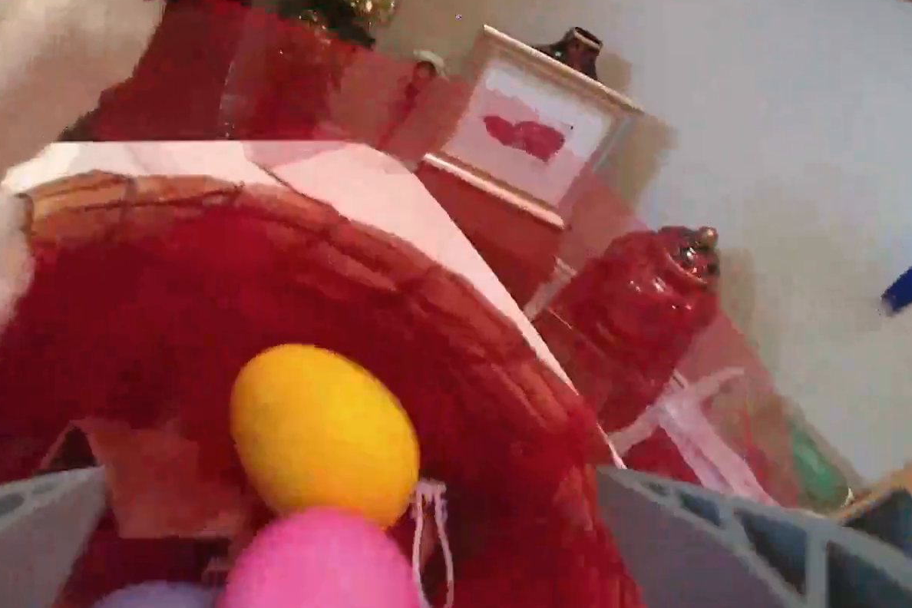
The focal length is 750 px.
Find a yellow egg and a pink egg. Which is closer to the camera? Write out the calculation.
Yellow egg: at (318, 430), depth ≈ 17.3 cm
Pink egg: at (318, 604), depth ≈ 13.2 cm
Depths: 13.2 < 17.3
Answer: pink egg
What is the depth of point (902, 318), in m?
1.143
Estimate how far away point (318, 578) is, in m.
0.135
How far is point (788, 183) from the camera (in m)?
1.247
